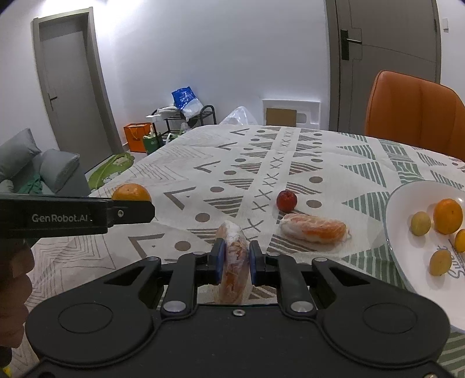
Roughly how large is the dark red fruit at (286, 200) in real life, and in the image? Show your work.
Actual span ~ 2.5 cm
Opposite edges: (281, 211), (291, 191)
Apparent span = sqrt((291 - 281)**2 + (211 - 191)**2) = 22 px
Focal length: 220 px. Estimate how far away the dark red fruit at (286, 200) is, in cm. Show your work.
Depth = focal length * actual span / apparent span = 220 * 2.5 / 22 = 25.0 cm
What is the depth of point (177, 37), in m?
1.544
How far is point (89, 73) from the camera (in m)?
1.827
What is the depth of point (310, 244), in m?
0.203
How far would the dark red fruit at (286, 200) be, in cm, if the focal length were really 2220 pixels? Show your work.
Depth = focal length * actual span / apparent span = 2220 * 2.5 / 22 = 252.3 cm
